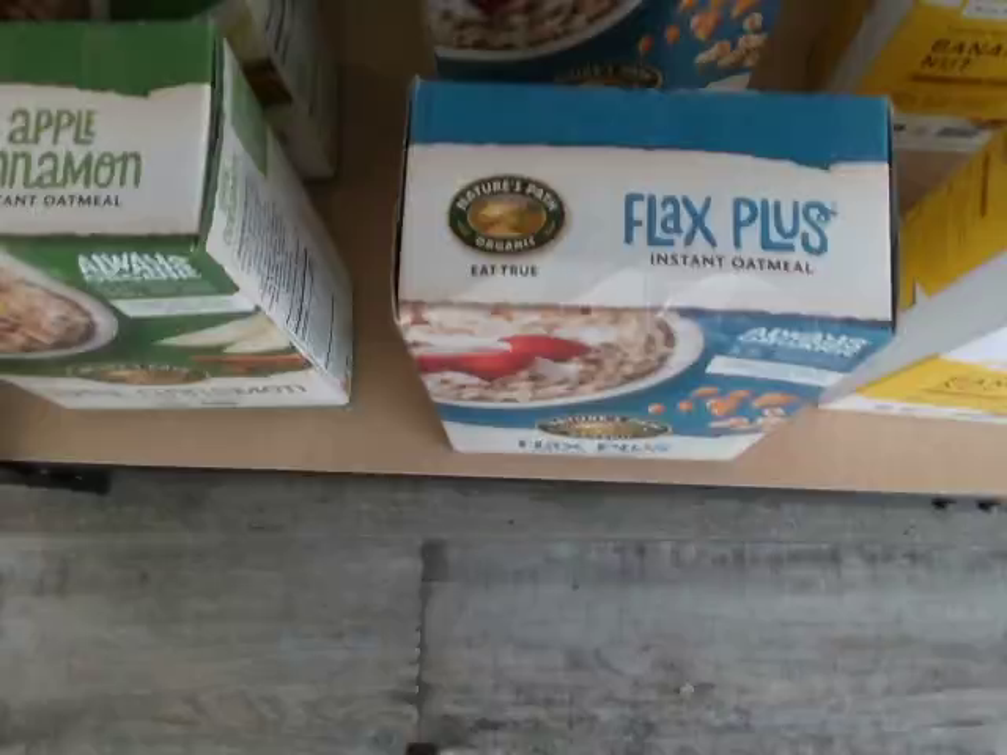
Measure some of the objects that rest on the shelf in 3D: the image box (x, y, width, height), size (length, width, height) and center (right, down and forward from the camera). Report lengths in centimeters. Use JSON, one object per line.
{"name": "blue oatmeal box", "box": [397, 82, 497, 377], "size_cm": [11.9, 7.6, 20.6], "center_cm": [3.7, -1.7, 33.4]}

